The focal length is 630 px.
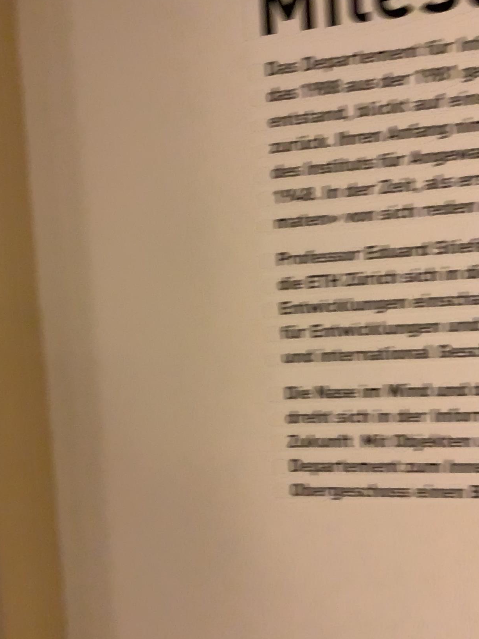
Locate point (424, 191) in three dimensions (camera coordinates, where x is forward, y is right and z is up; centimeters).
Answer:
(78, 23, 16)

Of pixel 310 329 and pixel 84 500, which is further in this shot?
pixel 84 500

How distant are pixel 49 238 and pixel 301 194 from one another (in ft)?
1.18

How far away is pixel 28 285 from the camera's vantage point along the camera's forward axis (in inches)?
34.2

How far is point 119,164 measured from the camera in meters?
0.86

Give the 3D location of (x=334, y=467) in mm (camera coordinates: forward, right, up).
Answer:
(836, 125, -195)

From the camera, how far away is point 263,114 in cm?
81

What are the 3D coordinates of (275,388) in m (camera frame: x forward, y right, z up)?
(0.84, 0.05, -0.09)

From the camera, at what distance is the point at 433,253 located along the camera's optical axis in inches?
31.5

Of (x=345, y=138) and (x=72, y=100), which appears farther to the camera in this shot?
(x=72, y=100)

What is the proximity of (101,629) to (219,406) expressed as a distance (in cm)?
38

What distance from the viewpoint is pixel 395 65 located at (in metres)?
0.77

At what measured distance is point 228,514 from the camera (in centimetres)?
87

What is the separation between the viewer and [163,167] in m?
0.85

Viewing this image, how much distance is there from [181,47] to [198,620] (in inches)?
30.9

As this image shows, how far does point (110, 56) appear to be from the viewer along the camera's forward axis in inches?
33.4

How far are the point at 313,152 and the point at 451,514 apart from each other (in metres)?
0.49

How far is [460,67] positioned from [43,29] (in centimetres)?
56

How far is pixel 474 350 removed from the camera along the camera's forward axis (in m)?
0.82

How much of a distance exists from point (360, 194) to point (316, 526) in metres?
0.44
